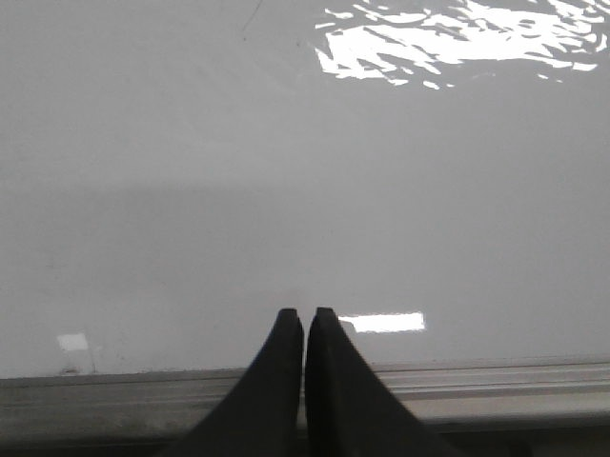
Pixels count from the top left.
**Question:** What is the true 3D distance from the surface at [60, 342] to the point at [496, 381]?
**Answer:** roughly 144 mm

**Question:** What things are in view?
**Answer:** A pale grey surface, a metallic-looking edge strip, dark gripper fingers

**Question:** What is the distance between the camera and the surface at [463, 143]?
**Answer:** roughly 162 mm

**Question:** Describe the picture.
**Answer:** Two dark, pointed gripper fingers are in front of a plain pale grey surface with bright reflections and a metallic-looking strip along its lower edge.

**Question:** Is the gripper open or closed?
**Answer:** It looks closed or almost closed, with its two fingertips close together.

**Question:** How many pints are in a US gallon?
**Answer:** 8 pints

